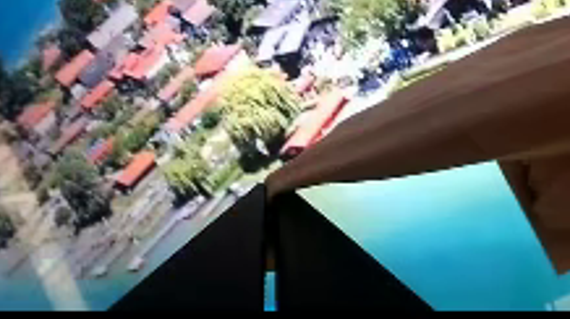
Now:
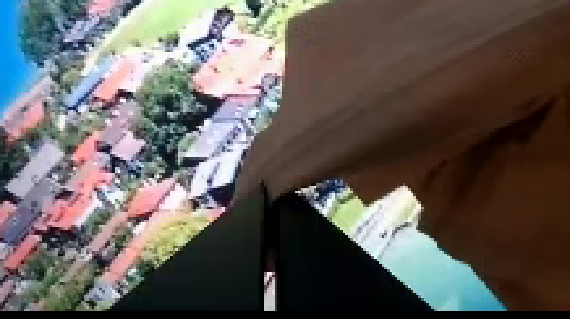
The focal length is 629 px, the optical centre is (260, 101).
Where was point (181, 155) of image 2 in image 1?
[248, 24]
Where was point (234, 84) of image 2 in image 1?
out of view
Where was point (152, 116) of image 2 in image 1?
out of view
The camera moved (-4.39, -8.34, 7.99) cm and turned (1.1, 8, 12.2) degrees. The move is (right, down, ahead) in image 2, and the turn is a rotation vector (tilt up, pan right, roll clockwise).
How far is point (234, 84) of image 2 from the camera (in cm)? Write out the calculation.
Same point in image 1: out of view, so can't triangulate
Depth by eye ≈ 43.1 cm
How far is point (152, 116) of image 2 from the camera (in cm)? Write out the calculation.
Same point in image 1: out of view, so can't triangulate
Depth by eye ≈ 45.2 cm
